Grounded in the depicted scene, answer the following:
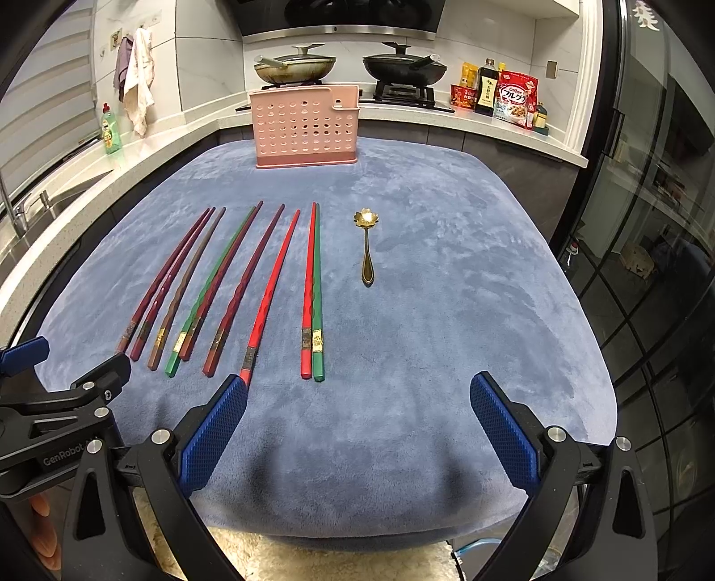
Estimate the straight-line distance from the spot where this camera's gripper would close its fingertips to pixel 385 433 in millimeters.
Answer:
61

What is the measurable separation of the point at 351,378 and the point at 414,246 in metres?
0.166

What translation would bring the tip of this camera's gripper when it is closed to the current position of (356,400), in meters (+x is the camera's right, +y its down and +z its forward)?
(-0.003, 0.030, 0.048)

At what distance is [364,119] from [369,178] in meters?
0.463

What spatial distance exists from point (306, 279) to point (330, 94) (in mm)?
334

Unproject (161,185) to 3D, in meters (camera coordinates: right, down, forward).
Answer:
(-0.406, -0.236, 0.423)

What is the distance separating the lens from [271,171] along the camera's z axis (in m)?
0.429

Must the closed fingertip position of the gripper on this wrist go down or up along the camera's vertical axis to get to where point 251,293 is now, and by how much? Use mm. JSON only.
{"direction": "up", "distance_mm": 43}

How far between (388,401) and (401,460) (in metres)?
0.042

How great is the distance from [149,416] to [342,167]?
0.453 meters

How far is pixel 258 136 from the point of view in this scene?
39.9 cm

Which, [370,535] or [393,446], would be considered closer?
[370,535]

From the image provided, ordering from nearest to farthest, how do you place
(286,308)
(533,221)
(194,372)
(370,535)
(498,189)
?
1. (370,535)
2. (194,372)
3. (286,308)
4. (498,189)
5. (533,221)

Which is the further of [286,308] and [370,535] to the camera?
[286,308]

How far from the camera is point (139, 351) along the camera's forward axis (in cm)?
18.2

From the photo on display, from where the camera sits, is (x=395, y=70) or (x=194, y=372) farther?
(x=395, y=70)

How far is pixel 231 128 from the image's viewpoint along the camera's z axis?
0.707 metres

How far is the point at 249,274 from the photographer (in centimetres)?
24.8

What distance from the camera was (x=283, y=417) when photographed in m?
0.165

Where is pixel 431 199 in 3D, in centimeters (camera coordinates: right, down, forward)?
(10.4, -14.7, 37.5)

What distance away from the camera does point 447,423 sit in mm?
167

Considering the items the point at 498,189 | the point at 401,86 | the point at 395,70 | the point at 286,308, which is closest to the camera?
the point at 286,308

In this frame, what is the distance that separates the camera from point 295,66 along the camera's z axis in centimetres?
69.6

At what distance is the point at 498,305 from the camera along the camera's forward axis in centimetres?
24.2

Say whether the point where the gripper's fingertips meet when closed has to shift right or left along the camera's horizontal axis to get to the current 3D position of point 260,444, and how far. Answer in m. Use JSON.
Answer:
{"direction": "left", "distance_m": 0.064}

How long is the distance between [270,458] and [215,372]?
3.05 inches

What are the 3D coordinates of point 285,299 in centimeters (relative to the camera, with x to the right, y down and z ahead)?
(-6.4, -0.1, 23.4)
